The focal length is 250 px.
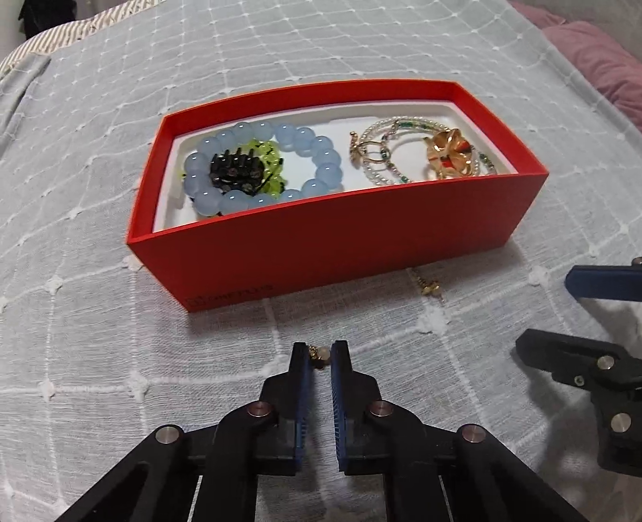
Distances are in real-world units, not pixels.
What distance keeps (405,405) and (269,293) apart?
0.081 m

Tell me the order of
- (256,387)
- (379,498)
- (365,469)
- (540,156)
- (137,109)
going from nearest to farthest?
(365,469) → (379,498) → (256,387) → (540,156) → (137,109)

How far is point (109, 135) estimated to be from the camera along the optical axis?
242 mm

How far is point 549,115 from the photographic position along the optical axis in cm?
25.8

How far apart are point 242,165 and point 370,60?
0.324m

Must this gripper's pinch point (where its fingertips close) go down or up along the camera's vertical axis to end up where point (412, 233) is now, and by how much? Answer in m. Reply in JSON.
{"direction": "up", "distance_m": 0.050}

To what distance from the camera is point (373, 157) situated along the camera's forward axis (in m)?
0.141

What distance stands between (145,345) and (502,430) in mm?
176

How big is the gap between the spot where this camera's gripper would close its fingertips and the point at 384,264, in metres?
0.049

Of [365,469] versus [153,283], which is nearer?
[365,469]

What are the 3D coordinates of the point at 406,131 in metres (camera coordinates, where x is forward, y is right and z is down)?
(0.153, 0.050, -0.080)

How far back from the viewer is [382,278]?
0.471ft

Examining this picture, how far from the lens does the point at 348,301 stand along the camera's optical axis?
0.138 m

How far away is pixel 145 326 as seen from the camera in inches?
5.09

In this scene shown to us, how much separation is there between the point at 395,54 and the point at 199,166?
0.380 m

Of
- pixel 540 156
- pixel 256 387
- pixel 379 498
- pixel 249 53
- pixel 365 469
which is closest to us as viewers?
pixel 365 469

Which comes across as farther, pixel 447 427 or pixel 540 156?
pixel 540 156

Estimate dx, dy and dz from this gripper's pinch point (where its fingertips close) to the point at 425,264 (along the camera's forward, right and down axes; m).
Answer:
(0.016, 0.055, -0.037)

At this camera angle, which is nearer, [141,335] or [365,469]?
[365,469]

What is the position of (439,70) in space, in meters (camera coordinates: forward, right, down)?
(0.302, 0.159, -0.266)

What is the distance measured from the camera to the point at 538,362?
0.100 meters

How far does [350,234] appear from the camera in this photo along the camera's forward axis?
115 millimetres

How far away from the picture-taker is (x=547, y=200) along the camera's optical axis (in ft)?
0.564

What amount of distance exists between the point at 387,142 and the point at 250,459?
0.514ft

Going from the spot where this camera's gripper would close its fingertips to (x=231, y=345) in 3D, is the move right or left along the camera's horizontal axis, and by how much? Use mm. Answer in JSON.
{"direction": "left", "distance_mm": 41}

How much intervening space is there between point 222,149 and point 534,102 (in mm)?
415

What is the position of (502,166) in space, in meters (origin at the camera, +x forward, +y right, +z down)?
(0.127, 0.098, -0.055)
